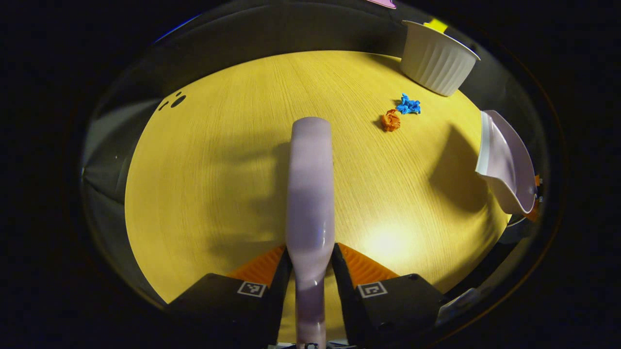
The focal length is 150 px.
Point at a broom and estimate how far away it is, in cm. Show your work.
Position in the image: (311, 194)
Edges: (285, 232), (334, 232)
Apparent size = 334 - 285 = 49 px
Physical size ≈ 3.6 cm
Depth = focal length × physical size / apparent size = 150 × 3.6 / 49 = 11.0 cm
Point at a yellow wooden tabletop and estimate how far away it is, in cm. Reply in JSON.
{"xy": [219, 169], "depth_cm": 16.9}
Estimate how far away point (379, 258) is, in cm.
14.2
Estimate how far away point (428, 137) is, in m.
0.195
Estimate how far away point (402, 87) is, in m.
0.241
